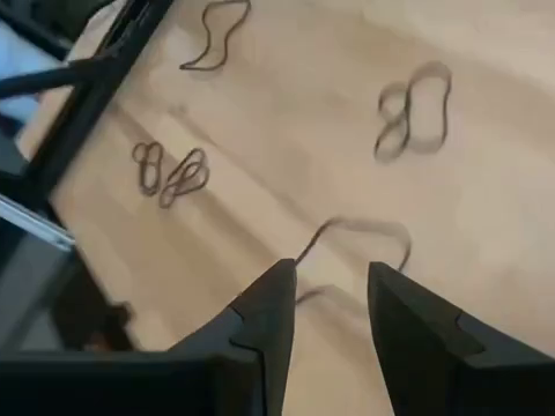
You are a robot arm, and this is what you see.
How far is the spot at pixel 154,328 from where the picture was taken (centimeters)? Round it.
From where the picture was taken, the spot at pixel 154,328 is about 41 cm away.
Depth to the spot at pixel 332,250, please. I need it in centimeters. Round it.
Looking through the camera, the spot at pixel 332,250 is about 32 cm away.
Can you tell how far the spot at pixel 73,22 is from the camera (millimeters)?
The camera is separated from the spot at pixel 73,22 by 2307 mm.
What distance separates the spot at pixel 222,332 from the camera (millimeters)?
In this image, the depth of the spot at pixel 222,332 is roughly 64 mm.
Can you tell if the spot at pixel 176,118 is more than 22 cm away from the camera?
Yes
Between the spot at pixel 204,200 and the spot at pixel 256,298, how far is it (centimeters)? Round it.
The distance from the spot at pixel 256,298 to the spot at pixel 204,200 is 35 cm.
